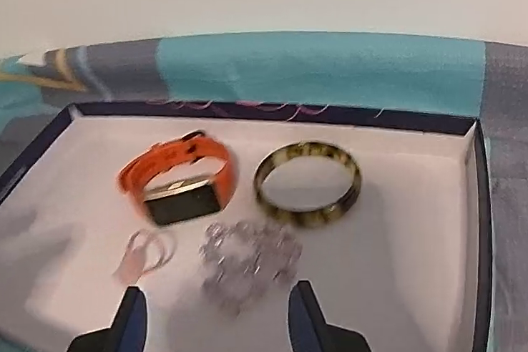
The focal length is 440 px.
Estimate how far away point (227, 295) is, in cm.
20.8
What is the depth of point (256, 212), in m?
0.24
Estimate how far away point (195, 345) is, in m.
0.19
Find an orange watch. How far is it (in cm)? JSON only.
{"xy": [198, 196], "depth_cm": 23.9}
